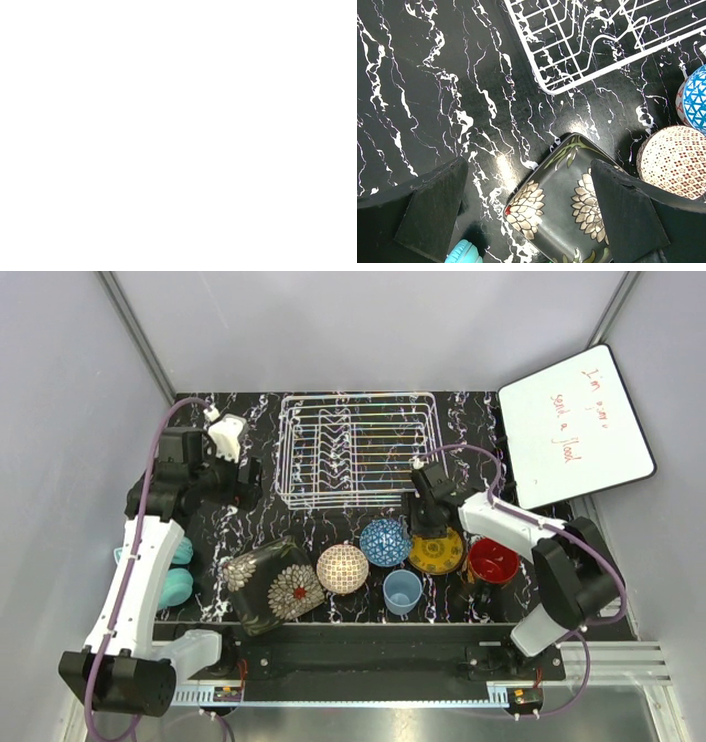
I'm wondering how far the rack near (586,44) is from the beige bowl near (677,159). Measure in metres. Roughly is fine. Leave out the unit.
0.24

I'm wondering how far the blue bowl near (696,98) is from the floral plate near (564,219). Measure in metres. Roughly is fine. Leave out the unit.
0.28

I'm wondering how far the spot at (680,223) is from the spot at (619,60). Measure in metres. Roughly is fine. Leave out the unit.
0.37

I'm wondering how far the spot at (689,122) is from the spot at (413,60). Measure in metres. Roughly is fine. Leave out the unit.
0.47

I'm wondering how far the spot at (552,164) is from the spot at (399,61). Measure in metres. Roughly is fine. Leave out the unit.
0.33

